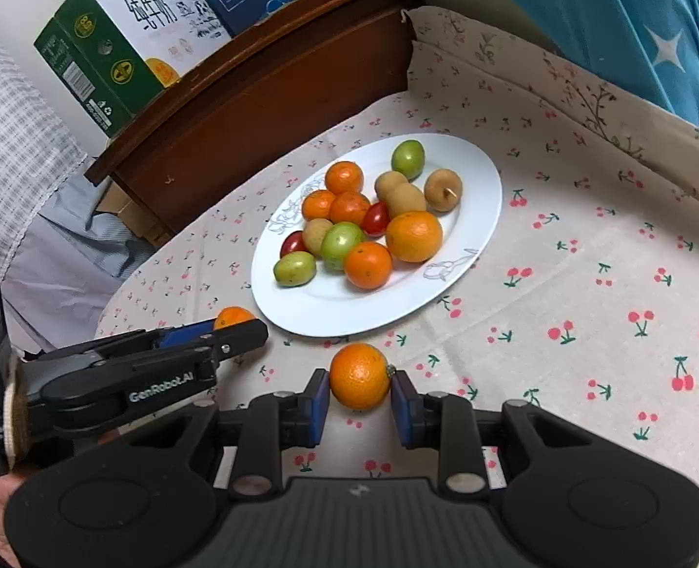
Q1. How far is the spot at 340,259 from where the picture was taken? Answer in centimetres. Return JSON.
A1. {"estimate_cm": 24.2}

Q2. Distance from camera to the spot at 390,380: does it exceed 10 centimeters? Return JSON.
A2. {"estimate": true}

Q3. Camera-wise, the spot at 255,273 or the spot at 613,43, which is closer? Return JSON.
A3. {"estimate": "spot at 613,43"}

